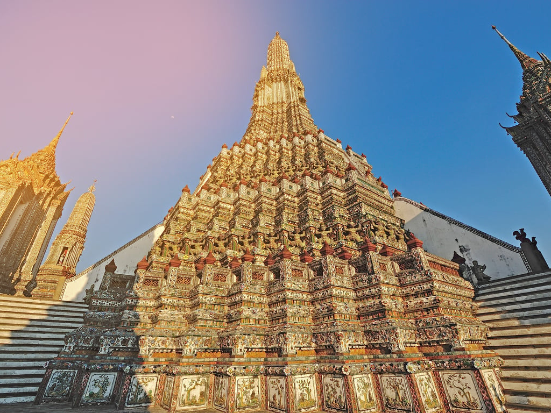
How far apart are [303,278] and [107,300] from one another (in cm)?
690

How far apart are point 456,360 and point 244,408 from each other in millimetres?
5111

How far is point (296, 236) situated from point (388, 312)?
5.40 metres

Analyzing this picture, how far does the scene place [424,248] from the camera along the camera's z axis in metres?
14.1

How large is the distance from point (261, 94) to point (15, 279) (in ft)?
94.5

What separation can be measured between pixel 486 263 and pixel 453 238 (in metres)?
1.75

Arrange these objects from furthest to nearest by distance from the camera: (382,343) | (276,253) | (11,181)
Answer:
(11,181) > (276,253) > (382,343)

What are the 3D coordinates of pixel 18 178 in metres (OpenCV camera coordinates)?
(-16.12, -1.77, 16.99)

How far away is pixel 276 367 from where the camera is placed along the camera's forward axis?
7.04 metres

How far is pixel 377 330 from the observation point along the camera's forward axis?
288 inches

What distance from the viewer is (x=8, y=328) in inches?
401

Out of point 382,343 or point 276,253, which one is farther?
point 276,253

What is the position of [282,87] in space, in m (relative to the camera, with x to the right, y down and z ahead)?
(0.92, -15.05, 34.41)

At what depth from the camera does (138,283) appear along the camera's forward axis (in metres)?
9.67

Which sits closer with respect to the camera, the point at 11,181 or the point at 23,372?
the point at 23,372

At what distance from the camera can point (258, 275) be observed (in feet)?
31.4

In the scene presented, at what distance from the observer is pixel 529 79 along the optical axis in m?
16.8

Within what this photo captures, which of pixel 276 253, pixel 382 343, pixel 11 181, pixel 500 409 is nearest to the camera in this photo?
pixel 500 409

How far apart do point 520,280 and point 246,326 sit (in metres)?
9.39

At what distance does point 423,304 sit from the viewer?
25.0 ft

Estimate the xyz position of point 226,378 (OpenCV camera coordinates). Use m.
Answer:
(-1.27, 4.45, 7.05)

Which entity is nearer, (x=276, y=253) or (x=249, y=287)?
(x=249, y=287)

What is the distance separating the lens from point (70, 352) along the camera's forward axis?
25.3 ft
